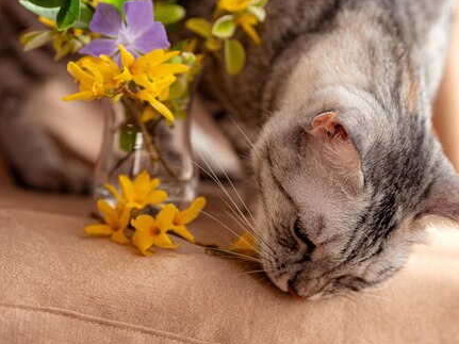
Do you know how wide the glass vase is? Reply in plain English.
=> It measures about 5.2cm.
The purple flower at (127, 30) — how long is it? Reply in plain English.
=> About 3.5cm.
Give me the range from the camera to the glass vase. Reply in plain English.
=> The glass vase sits about 57.8cm away.
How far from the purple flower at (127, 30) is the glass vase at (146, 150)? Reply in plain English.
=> It comes to 7.6cm.
